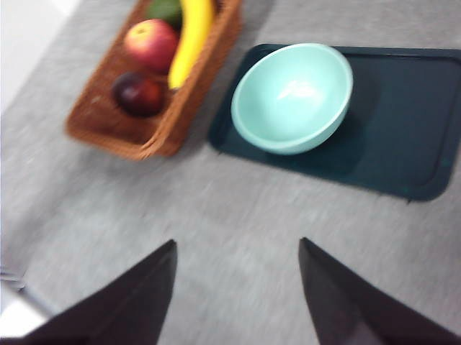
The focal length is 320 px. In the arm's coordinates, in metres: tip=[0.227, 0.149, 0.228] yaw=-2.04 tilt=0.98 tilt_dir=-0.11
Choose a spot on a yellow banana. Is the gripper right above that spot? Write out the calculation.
Yellow banana: at (188, 38)
Spot straight below the gripper: (346, 311)
Gap right in the picture ≈ -0.140 m
Gap up in the picture ≈ 0.344 m
Picture right, in the arm's axes = (cos(yaw), sin(yaw)) = (cos(-2.04), sin(-2.04)) = (-0.452, -0.892)
Picture up, in the arm's axes = (-sin(yaw), cos(yaw)) = (0.892, -0.452)
Move = gap right * picture right + gap up * picture up = -0.140 * (-0.452, -0.892) + 0.344 * (0.892, -0.452) = (0.370, -0.031) m
New position = tip + move = (0.227, 0.149) + (0.370, -0.031) = (0.597, 0.118) m
Distance to move = sqrt(0.370^2 + (-0.031)^2) = 0.371 m
Lined up (within 0.02 m)? 0.371 >= 0.02, so no
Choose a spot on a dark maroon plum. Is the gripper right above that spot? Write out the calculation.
Dark maroon plum: at (138, 95)
Spot straight below the gripper: (346, 311)
Gap right in the picture ≈ -0.210 m
Gap up in the picture ≈ 0.268 m
Picture right, in the arm's axes = (cos(yaw), sin(yaw)) = (cos(-2.04), sin(-2.04)) = (-0.452, -0.892)
Picture up, in the arm's axes = (-sin(yaw), cos(yaw)) = (0.892, -0.452)
Move = gap right * picture right + gap up * picture up = -0.210 * (-0.452, -0.892) + 0.268 * (0.892, -0.452) = (0.334, 0.066) m
New position = tip + move = (0.227, 0.149) + (0.334, 0.066) = (0.561, 0.215) m
Distance to move = sqrt(0.334^2 + 0.066^2) = 0.340 m
Lined up (within 0.02 m)? 0.340 >= 0.02, so no
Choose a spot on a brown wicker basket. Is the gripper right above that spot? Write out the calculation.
Brown wicker basket: at (107, 128)
Spot straight below the gripper: (346, 311)
Gap right in the picture ≈ -0.303 m
Gap up in the picture ≈ 0.268 m
Picture right, in the arm's axes = (cos(yaw), sin(yaw)) = (cos(-2.04), sin(-2.04)) = (-0.452, -0.892)
Picture up, in the arm's axes = (-sin(yaw), cos(yaw)) = (0.892, -0.452)
Move = gap right * picture right + gap up * picture up = -0.303 * (-0.452, -0.892) + 0.268 * (0.892, -0.452) = (0.376, 0.149) m
New position = tip + move = (0.227, 0.149) + (0.376, 0.149) = (0.603, 0.298) m
Distance to move = sqrt(0.376^2 + 0.149^2) = 0.404 m
Lined up (within 0.02 m)? 0.404 >= 0.02, so no
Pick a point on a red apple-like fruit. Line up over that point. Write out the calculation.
Red apple-like fruit: at (152, 43)
Spot straight below the gripper: (346, 311)
Gap right in the picture ≈ -0.188 m
Gap up in the picture ≈ 0.342 m
Picture right, in the arm's axes = (cos(yaw), sin(yaw)) = (cos(-2.04), sin(-2.04)) = (-0.452, -0.892)
Picture up, in the arm's axes = (-sin(yaw), cos(yaw)) = (0.892, -0.452)
Move = gap right * picture right + gap up * picture up = -0.188 * (-0.452, -0.892) + 0.342 * (0.892, -0.452) = (0.390, 0.013) m
New position = tip + move = (0.227, 0.149) + (0.390, 0.013) = (0.617, 0.162) m
Distance to move = sqrt(0.390^2 + 0.013^2) = 0.390 m
Lined up already (within 0.02 m)? 0.390 >= 0.02, so no
